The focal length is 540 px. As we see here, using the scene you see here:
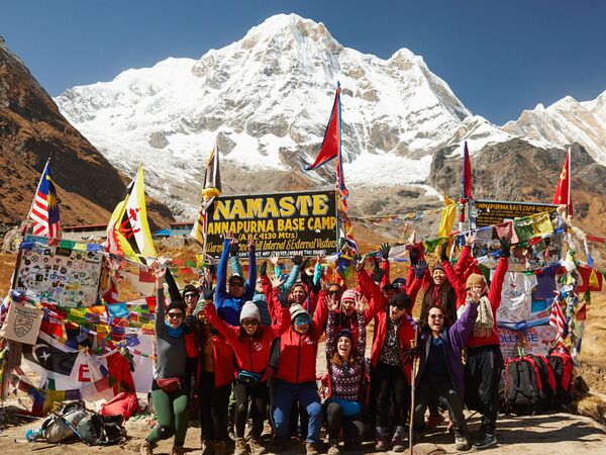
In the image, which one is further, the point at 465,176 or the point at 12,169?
the point at 12,169

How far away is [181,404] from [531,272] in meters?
6.04

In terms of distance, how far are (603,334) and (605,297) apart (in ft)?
21.9

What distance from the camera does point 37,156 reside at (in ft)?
244

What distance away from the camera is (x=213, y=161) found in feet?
37.9

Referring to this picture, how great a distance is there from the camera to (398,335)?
6.19 meters

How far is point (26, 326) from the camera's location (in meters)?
7.43

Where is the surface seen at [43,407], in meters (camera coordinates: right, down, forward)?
(-3.63, 2.52, 7.45)

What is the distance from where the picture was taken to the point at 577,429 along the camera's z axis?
6458 mm

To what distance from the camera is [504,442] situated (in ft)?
19.8

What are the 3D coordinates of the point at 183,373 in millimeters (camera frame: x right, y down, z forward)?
(-1308, 1593, 5851)

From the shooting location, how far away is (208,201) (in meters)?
11.2

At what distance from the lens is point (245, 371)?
605cm

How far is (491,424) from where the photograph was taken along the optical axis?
588 centimetres

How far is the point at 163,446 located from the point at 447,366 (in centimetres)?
344

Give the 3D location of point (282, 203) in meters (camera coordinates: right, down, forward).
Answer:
(-0.41, -0.47, 10.64)

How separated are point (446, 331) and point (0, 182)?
65470 mm

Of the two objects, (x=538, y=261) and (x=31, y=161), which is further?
(x=31, y=161)

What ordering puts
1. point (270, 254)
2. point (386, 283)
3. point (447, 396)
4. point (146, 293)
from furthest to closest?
point (270, 254), point (146, 293), point (386, 283), point (447, 396)

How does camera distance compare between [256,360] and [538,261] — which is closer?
[256,360]

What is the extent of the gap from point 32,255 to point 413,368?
18.9 feet

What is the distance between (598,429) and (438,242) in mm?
3478

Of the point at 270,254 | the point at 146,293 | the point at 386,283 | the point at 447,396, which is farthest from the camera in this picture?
the point at 270,254
